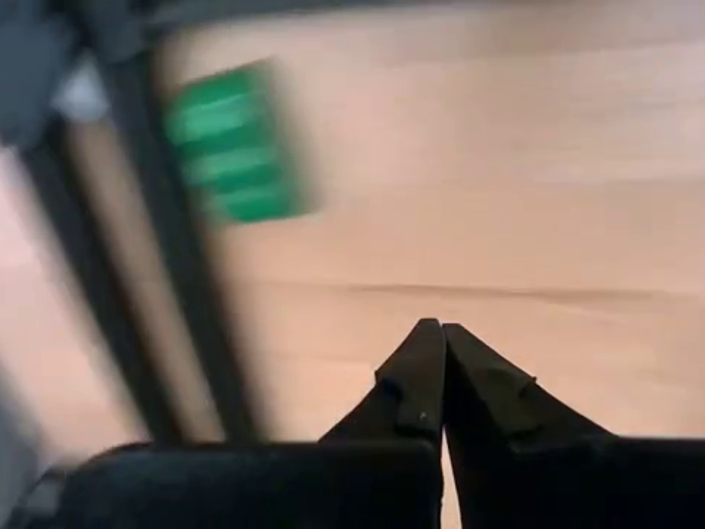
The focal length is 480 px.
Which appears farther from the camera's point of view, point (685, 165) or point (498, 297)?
point (498, 297)

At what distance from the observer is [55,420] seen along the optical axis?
0.354 m

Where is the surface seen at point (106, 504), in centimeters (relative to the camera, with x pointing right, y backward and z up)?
(-1.9, -3.7, -1.8)

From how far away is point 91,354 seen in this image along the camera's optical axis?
301 millimetres

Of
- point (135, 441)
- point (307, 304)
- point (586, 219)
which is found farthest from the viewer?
point (135, 441)

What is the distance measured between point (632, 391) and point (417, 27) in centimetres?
18.1

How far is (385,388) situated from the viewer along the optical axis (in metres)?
0.072

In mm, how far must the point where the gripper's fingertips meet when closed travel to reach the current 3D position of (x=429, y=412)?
44

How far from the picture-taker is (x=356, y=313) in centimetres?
23.3

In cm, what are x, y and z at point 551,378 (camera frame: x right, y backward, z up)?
(9.4, -21.6, -5.4)

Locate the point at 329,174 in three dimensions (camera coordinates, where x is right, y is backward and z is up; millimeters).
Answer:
(-9, -201, 38)

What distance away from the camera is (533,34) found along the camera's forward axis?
0.153m

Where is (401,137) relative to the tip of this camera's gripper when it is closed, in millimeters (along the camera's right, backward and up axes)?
(-1, -76, 69)

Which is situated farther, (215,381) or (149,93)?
(215,381)

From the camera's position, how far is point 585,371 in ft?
0.681

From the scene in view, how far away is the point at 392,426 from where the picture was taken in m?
0.061

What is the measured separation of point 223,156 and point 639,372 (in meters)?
0.199

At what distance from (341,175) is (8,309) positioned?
0.237m

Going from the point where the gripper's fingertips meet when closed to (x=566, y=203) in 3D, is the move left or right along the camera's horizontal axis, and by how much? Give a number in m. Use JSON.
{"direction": "right", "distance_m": 0.062}

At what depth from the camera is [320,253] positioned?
0.727 feet

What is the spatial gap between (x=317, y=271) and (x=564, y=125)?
124 mm

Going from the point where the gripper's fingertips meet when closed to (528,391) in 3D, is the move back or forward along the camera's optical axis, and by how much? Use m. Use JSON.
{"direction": "back", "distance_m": 0.038}

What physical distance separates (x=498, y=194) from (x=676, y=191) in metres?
0.063

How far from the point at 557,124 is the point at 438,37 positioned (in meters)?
0.052

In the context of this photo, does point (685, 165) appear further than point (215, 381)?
No

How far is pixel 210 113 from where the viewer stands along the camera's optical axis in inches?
7.24

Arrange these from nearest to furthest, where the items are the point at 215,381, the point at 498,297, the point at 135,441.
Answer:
the point at 498,297
the point at 215,381
the point at 135,441
